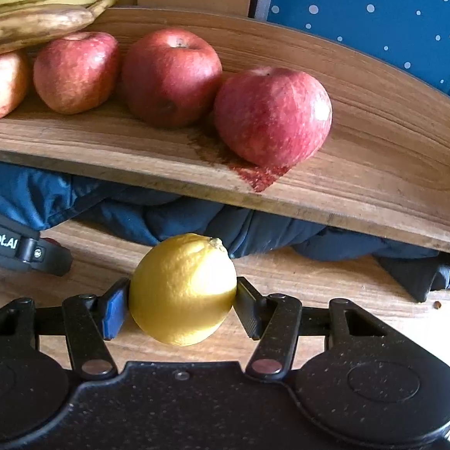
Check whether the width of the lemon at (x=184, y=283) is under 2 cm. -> No.
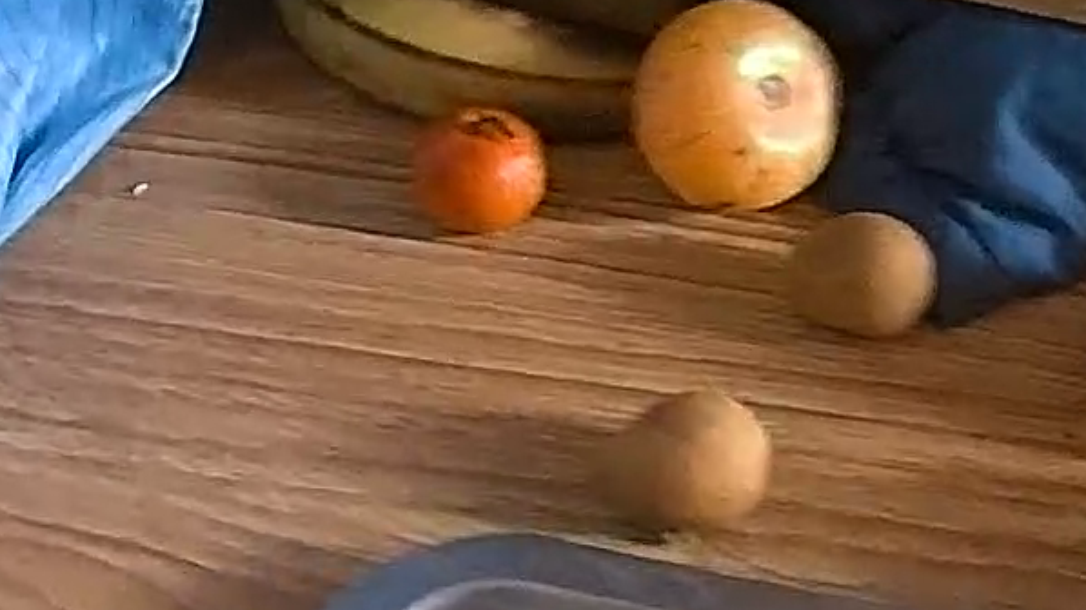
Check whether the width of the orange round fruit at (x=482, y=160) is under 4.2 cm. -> Yes.
